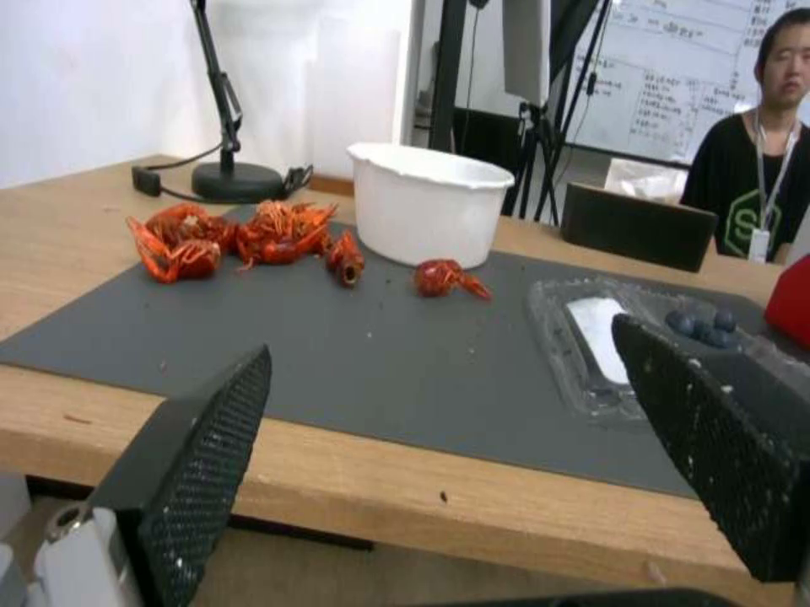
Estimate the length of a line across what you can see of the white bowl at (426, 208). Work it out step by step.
Actual size ≈ 18.2 cm
Edge pixels: (355, 195), (497, 221)
Size in pixels = sqrt((497 - 355)^2 + (221 - 195)^2) = 144 px
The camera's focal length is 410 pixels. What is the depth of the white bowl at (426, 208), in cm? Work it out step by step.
Depth = focal length * actual size / size in pixels = 410 * 18.2 / 144 = 51.8 cm
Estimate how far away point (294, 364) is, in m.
0.32
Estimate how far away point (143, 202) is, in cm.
58.7
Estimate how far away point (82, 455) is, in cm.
23.0
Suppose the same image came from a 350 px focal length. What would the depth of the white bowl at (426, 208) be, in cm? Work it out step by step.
Depth = focal length * actual size / size in pixels = 350 * 18.2 / 144 = 44.2 cm
